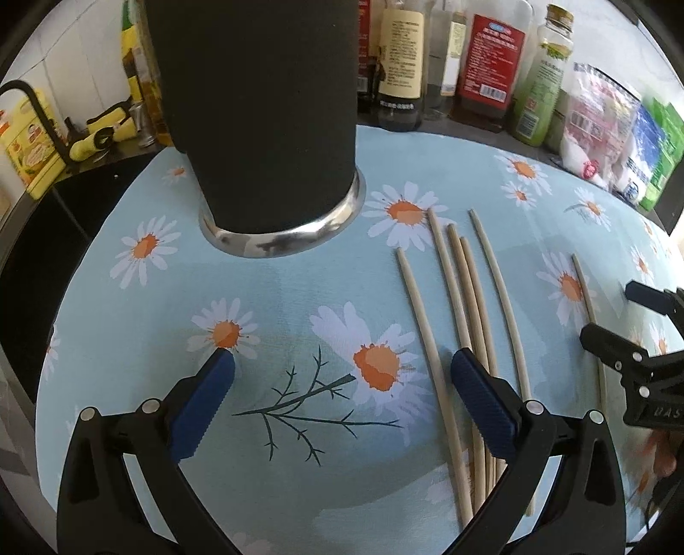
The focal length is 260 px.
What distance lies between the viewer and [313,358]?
4.52 inches

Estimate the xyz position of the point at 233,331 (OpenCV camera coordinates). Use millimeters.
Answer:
(-53, 26, 121)

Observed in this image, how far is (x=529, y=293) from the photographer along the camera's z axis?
13.1cm

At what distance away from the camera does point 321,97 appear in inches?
3.81

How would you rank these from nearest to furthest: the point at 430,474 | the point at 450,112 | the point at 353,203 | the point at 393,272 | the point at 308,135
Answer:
the point at 430,474
the point at 308,135
the point at 393,272
the point at 353,203
the point at 450,112

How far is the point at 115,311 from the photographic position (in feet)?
0.41

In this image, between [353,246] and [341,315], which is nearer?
[341,315]

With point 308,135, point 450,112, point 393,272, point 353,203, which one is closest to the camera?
point 308,135

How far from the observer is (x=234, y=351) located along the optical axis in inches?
4.56

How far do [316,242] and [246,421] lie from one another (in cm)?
10.1

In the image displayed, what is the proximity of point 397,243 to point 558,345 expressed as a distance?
11.9cm

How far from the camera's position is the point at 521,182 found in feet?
0.62

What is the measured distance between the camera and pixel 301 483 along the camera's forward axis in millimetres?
85

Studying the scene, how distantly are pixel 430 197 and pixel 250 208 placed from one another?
4.70 inches

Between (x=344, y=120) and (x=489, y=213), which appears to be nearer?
(x=344, y=120)

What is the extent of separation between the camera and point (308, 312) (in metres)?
0.13

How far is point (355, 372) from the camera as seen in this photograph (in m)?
0.11

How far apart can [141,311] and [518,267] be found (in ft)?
0.77

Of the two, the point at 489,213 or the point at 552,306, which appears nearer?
the point at 552,306

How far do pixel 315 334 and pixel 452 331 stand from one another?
0.219 ft

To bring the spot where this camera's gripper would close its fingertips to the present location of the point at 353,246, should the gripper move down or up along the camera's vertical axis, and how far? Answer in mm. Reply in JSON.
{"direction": "up", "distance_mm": 53}

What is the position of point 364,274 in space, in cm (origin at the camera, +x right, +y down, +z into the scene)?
(1.2, -0.2, 13.8)

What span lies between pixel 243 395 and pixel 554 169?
1.179 feet

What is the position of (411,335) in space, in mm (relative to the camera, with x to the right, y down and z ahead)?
(33, 27, 120)

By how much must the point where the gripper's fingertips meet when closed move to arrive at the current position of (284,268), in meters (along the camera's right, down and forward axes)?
(-0.030, -0.040, 0.010)

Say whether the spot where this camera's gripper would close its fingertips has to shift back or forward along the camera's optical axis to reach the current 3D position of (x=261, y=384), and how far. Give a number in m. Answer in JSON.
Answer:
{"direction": "back", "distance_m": 0.022}

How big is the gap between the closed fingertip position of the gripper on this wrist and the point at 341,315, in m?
0.02
